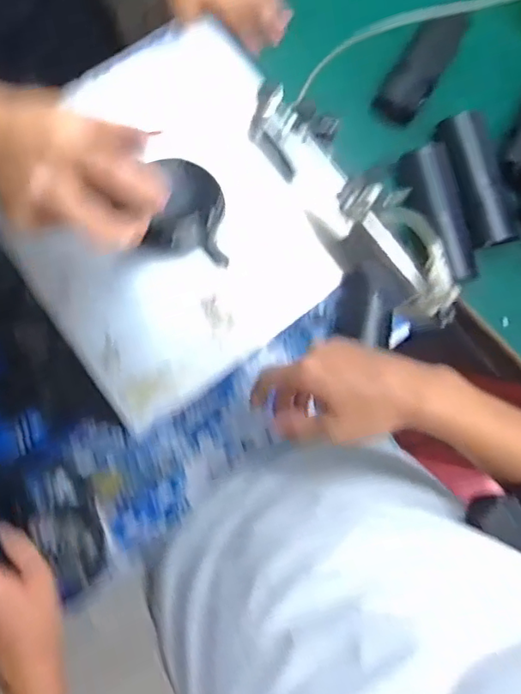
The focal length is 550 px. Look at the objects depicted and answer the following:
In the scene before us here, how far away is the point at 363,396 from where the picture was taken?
1.433ft

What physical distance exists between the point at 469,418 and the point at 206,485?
328mm

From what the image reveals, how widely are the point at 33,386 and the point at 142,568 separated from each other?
0.224 metres

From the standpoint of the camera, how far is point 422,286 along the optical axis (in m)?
0.478

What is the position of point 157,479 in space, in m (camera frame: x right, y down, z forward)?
(-0.121, 0.138, 0.646)

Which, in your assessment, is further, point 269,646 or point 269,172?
point 269,172

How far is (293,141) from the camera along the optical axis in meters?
0.528

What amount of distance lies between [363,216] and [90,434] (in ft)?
1.261

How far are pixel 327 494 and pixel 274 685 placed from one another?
144mm

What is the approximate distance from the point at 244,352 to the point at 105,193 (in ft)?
0.762

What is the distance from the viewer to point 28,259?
1.496 feet

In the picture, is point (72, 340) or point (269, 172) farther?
point (269, 172)

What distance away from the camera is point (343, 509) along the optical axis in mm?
443

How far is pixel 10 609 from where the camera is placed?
45.8 centimetres

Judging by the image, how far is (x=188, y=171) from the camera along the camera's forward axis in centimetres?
48.8

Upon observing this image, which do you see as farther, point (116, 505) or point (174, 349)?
point (116, 505)

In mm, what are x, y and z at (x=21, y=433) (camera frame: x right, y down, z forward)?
(-270, 92, 613)

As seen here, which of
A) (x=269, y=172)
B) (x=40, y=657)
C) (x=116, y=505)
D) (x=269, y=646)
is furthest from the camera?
(x=116, y=505)

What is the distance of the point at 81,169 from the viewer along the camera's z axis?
0.998ft

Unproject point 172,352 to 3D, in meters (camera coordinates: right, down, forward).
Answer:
(-0.083, 0.000, 0.501)

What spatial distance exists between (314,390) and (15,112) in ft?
0.986

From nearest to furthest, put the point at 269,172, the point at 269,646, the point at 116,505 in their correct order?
1. the point at 269,646
2. the point at 269,172
3. the point at 116,505

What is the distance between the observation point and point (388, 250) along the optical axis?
0.479 meters
